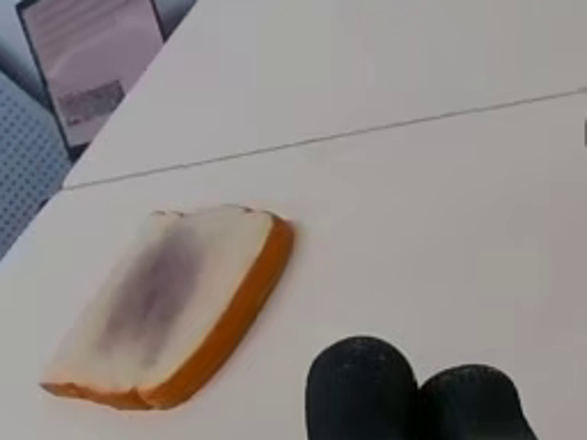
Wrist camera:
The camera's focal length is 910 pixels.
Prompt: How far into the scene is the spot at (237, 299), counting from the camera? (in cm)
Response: Close to 36.7 cm.

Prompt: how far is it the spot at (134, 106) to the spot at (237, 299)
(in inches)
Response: 14.9 in

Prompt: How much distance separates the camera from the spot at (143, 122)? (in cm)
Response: 66.5 cm or so.

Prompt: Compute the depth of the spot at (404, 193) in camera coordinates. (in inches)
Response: Somewhere near 13.9 in.

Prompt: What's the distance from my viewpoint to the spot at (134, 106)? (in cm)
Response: 71.1 cm from the camera.

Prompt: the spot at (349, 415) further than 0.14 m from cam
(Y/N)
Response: N

